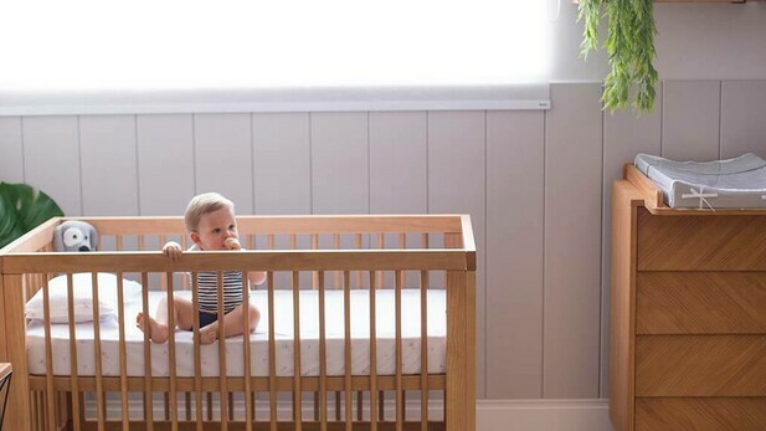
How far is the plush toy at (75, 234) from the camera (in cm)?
315.2
